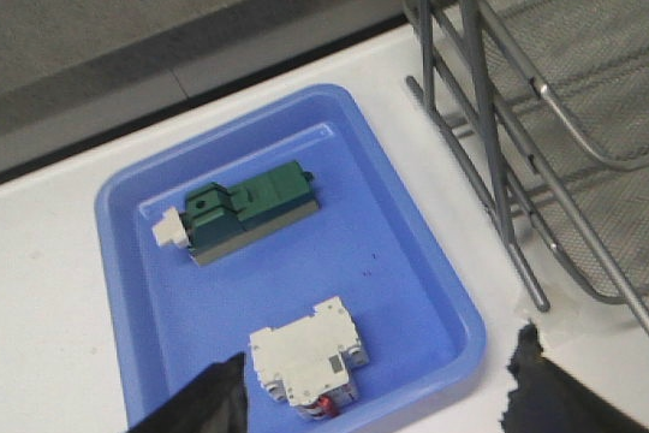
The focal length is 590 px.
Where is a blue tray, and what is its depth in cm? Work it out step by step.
Pixel: (367, 250)
Endpoints: (119, 357), (425, 222)
Size in pixels = sqrt((425 - 119)**2 + (357 - 222)**2) = 334 px
Real size ~ 26.2 cm
Depth = focal length * real size / size in pixels = 590 * 26.2 / 334 = 46.3 cm
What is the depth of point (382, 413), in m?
0.395
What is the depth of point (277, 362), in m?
0.421
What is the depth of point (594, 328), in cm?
43.2
